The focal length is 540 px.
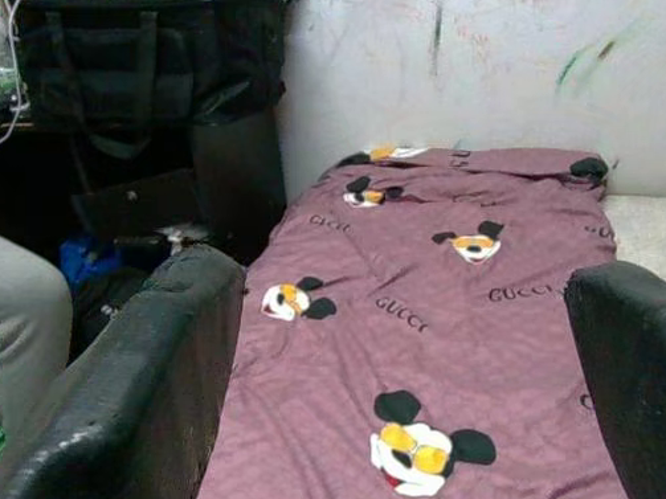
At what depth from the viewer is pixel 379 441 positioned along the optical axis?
55.5 centimetres

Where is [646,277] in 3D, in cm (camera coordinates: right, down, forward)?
(5.1, 0.5, 8.4)

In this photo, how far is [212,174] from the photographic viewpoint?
3.490 ft

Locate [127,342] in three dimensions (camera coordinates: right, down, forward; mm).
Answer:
(-25, 11, 66)

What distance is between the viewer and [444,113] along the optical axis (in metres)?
1.18

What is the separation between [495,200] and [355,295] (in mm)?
391

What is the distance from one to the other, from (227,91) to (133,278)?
455mm

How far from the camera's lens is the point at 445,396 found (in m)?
0.60

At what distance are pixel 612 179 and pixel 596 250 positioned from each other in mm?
374

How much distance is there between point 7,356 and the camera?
0.93 m

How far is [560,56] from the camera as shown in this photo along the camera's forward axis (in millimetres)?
1069

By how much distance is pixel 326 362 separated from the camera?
680mm

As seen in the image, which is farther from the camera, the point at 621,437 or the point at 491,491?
the point at 491,491

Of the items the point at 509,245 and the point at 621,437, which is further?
the point at 509,245

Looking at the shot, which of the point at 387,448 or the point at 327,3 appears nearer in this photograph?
the point at 387,448

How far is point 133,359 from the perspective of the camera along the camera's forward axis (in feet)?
0.21

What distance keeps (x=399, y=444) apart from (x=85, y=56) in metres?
0.85

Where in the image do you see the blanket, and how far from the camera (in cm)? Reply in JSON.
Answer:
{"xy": [469, 338], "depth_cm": 69.3}
